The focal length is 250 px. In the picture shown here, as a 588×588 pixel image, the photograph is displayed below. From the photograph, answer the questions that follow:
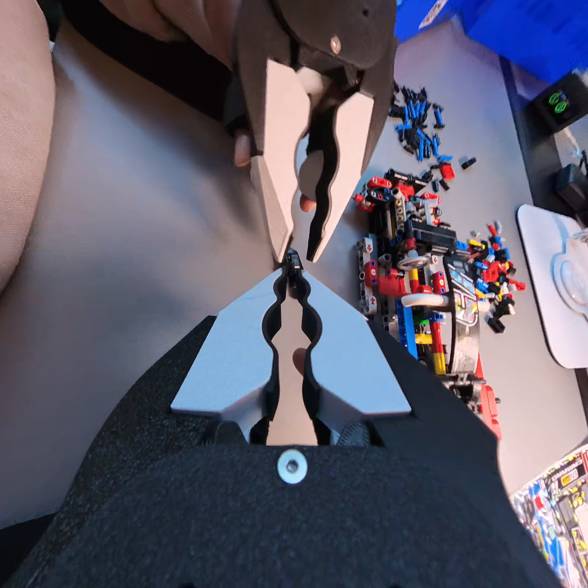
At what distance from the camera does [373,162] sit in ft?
0.904

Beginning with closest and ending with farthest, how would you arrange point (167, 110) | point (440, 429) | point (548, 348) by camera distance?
point (440, 429) < point (167, 110) < point (548, 348)

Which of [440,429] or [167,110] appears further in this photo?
[167,110]

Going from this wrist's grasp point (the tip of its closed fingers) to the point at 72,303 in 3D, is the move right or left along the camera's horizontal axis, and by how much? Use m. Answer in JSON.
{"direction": "left", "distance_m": 0.138}

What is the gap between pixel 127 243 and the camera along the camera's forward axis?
0.565 ft

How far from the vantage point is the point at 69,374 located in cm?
14.6

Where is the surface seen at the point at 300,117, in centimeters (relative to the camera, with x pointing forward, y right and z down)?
(13.2, 0.4, -9.4)

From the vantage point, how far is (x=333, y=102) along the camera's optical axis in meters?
0.154

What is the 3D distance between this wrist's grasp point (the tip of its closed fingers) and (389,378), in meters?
0.094

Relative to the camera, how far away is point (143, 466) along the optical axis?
5.3 cm

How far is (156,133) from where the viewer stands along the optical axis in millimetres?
198

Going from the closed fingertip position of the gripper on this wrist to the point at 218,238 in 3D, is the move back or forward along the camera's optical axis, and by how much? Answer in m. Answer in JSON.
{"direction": "forward", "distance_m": 0.043}

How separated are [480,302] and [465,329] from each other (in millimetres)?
34

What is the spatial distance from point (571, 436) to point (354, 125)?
41.2 cm

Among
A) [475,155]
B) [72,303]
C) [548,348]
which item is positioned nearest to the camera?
[72,303]

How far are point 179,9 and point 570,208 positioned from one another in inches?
23.53

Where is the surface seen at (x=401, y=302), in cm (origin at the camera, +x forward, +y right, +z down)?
(18.2, 7.9, 0.6)

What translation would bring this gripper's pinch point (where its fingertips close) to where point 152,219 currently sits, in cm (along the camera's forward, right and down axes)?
(2.9, -10.5, -4.1)

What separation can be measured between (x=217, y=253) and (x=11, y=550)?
0.602 feet

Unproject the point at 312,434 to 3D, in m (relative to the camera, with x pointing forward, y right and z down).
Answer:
(0.186, 0.014, 0.106)

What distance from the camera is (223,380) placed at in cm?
7.1

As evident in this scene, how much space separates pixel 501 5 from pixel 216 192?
55.4 centimetres

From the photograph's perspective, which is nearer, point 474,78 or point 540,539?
point 540,539

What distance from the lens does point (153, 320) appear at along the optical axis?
167 mm

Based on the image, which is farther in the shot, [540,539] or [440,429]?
[540,539]

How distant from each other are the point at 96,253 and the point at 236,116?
126 millimetres

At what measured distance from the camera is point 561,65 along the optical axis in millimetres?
463
